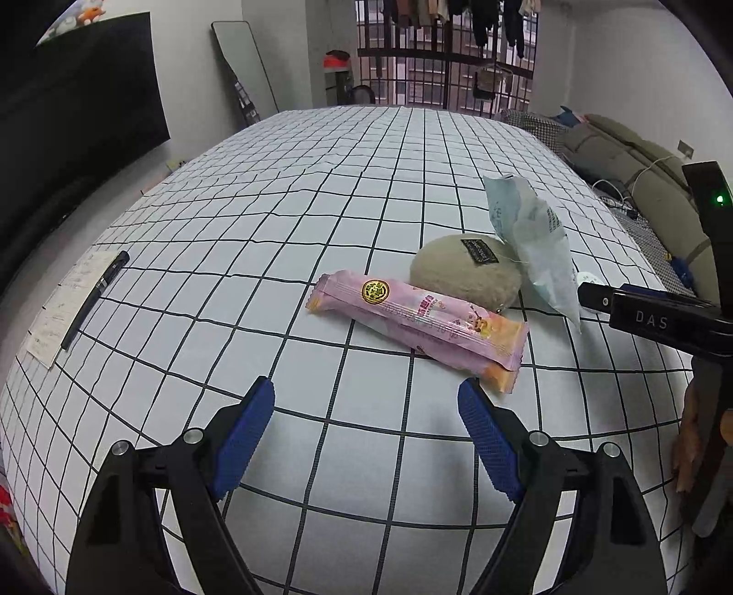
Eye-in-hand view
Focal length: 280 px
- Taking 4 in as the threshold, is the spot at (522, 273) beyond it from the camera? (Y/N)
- Y
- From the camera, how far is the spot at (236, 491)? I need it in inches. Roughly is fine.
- 4 in
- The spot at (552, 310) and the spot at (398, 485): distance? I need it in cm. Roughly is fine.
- 16 cm
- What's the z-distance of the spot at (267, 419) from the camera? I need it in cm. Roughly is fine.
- 10 cm
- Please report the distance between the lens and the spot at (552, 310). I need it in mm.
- 178 mm
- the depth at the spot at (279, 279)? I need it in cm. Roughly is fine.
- 20 cm
